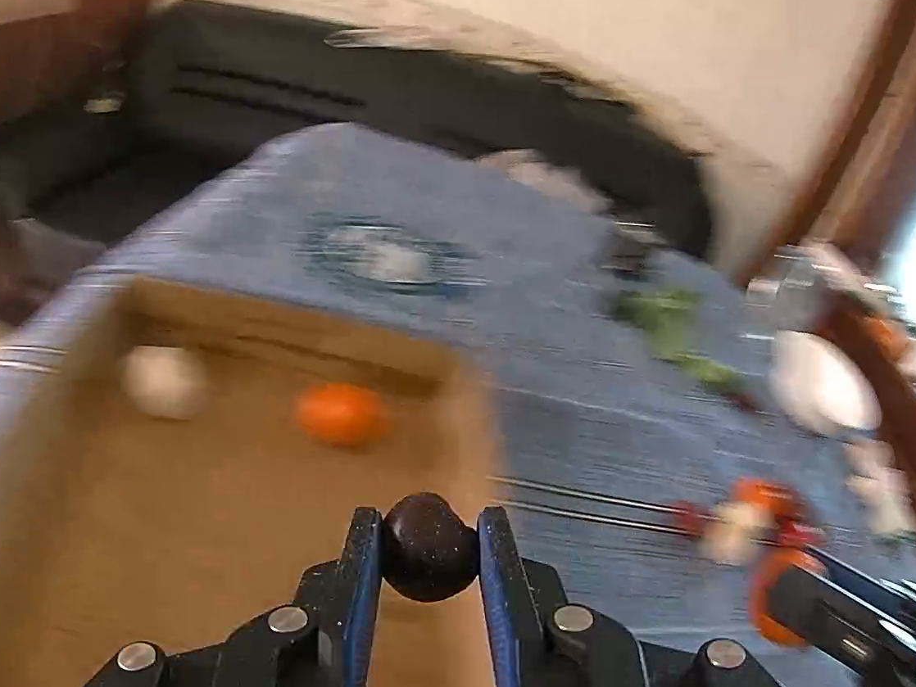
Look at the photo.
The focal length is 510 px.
<question>If a scanner read this picture from top to bottom, which of the dark round fruit @ <430, 558> or the small orange @ <344, 414> would get scanned first?</question>
<answer>the small orange</answer>
<question>Suppose someone stood far beyond both objects, looking straight back toward the camera. Which would be farther from them, the small orange @ <344, 414> or the dark round fruit @ <430, 558>?</question>
<answer>the dark round fruit</answer>
<question>Would a stick that only spans the distance from the camera to the dark round fruit @ <430, 558> be long enough to touch the small orange @ <344, 414> from the camera?</question>
<answer>no</answer>
<question>With image rows numbered from the top starting at zero, is the row number of the dark round fruit @ <430, 558> larger than that of the small orange @ <344, 414>?</question>
<answer>yes</answer>
